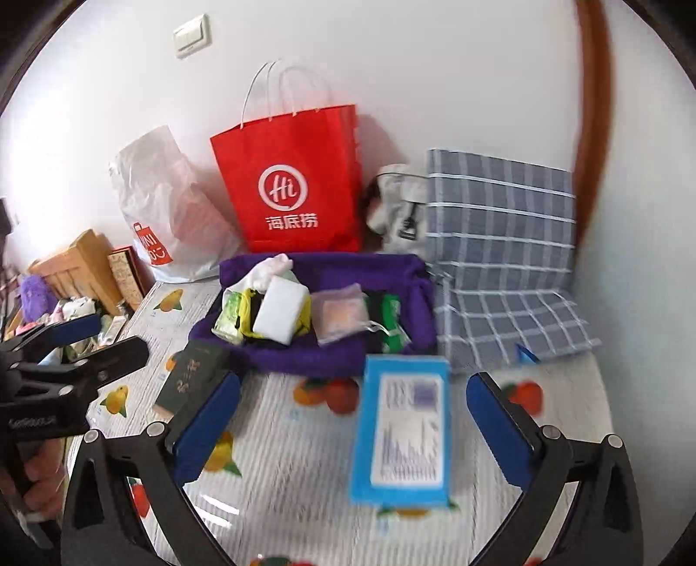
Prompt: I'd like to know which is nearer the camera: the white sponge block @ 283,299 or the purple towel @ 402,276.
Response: white sponge block

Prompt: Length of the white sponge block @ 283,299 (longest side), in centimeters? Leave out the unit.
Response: 8.1

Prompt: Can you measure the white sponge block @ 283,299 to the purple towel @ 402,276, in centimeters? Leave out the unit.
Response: 19.9

